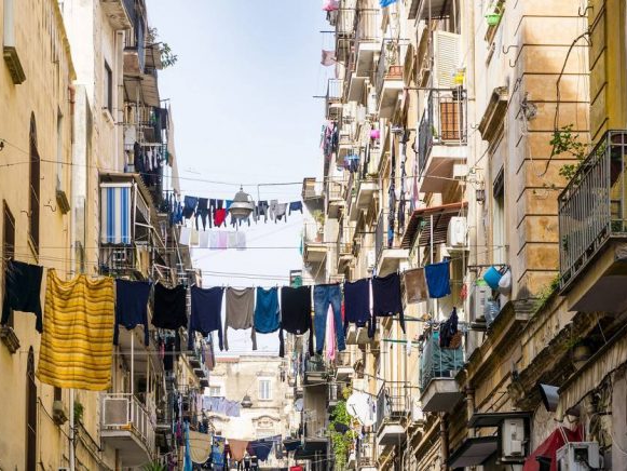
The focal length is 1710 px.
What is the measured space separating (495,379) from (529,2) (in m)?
5.02

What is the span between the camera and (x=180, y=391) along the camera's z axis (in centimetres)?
6858

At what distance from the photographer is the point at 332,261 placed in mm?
64948

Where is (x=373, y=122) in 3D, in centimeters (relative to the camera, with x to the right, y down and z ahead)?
(153, -286, 4342)

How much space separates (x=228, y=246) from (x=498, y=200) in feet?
65.3

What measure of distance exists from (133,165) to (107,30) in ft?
17.1

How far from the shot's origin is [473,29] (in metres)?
24.2

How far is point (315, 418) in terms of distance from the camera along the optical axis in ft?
224

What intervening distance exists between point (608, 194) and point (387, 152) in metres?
26.0

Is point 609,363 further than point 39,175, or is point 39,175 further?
point 39,175

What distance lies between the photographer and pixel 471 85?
2449 centimetres

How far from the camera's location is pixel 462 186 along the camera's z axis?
2552 centimetres

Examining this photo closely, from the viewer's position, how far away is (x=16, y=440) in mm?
21262

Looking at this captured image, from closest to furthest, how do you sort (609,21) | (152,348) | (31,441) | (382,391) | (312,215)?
1. (609,21)
2. (31,441)
3. (382,391)
4. (152,348)
5. (312,215)

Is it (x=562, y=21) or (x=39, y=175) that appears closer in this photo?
(x=562, y=21)

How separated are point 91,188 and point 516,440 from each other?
1439 centimetres

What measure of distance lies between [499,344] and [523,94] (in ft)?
10.7

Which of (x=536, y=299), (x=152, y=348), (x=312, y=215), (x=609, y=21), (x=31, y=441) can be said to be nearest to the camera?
(x=609, y=21)

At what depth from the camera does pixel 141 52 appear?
41.6 meters

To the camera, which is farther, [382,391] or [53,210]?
[382,391]

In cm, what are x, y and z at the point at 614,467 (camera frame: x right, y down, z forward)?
(264, 203, 1503)

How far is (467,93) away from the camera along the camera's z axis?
24.7 m

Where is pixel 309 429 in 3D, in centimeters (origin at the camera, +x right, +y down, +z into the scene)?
(-18, 786, 6938)
